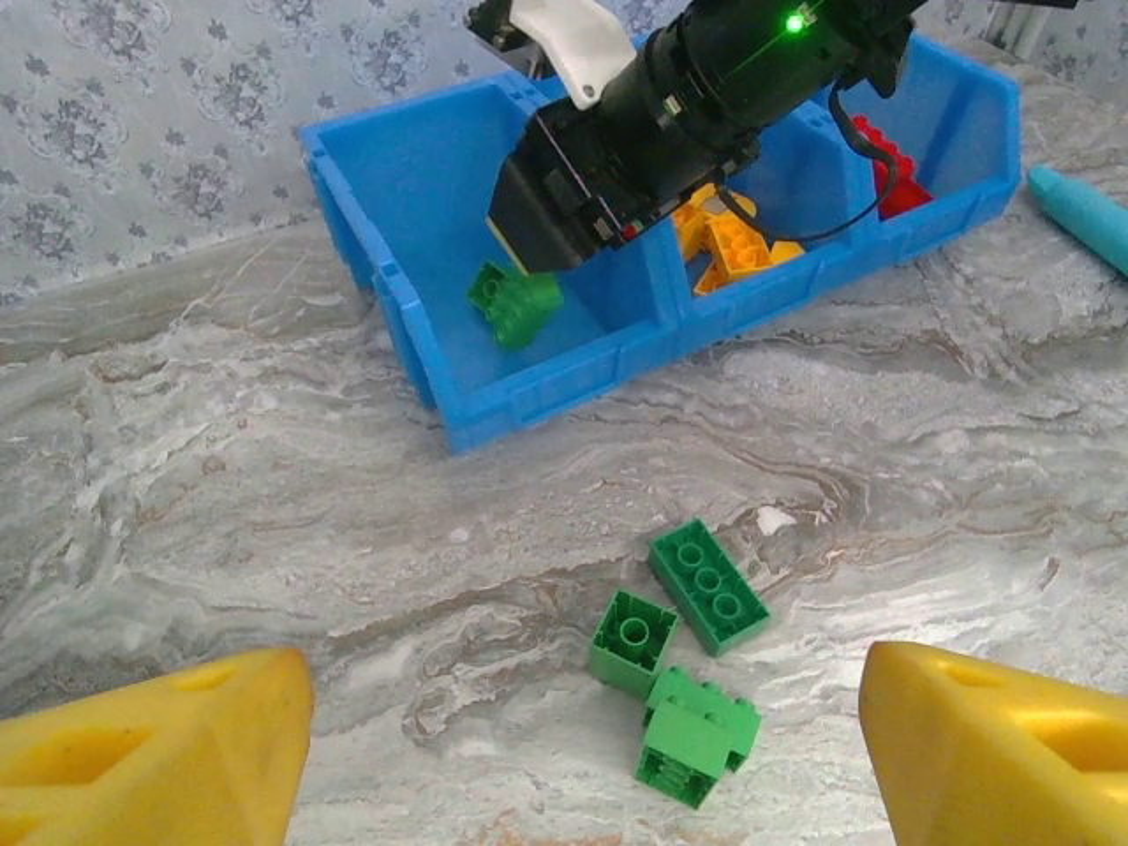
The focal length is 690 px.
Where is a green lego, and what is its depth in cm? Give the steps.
Position in the image: (631, 638)
Opposite edges: (613, 684), (650, 604)
Size in the image = sqrt((650 - 613)^2 + (684 - 604)^2) = 88 px
Real size ≈ 4.1 cm
Distance from the camera = focal length * real size / size in the image = 690 * 4.1 / 88 = 32.1 cm
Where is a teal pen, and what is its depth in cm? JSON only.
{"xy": [1086, 212], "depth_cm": 52.9}
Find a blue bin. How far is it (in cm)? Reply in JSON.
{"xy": [406, 171], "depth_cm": 50.3}
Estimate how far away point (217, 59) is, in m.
0.50
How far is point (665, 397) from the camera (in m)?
0.46
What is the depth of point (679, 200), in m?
0.32
